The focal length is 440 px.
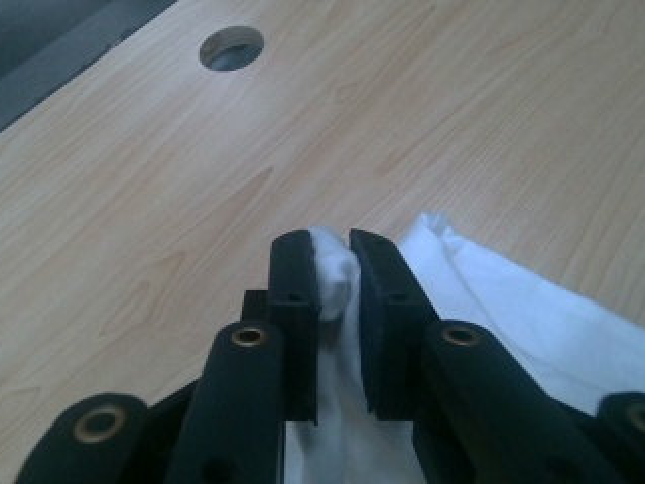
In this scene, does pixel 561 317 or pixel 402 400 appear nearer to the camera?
pixel 402 400

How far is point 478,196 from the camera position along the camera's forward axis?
0.240m

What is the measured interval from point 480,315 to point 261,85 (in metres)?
0.202

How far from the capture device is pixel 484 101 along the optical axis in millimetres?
272

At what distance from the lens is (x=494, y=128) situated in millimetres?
261

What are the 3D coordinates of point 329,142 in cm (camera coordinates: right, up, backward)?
(0.4, 6.0, -26.7)

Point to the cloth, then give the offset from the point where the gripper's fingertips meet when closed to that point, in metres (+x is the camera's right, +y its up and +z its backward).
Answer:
[331, 267], offset (0.002, 0.002, 0.014)

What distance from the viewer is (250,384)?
6.1cm

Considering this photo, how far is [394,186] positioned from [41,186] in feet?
0.736

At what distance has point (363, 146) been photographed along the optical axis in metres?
0.263

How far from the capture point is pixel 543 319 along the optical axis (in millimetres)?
207

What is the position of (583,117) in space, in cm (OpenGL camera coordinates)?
(14.7, 7.0, -25.9)

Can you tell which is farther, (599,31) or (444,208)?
(599,31)

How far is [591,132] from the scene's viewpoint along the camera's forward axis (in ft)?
0.834

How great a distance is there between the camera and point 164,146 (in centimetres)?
27.7

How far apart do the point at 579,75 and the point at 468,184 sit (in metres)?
0.106

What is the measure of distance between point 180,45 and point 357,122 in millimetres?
159

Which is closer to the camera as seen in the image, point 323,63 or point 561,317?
point 561,317
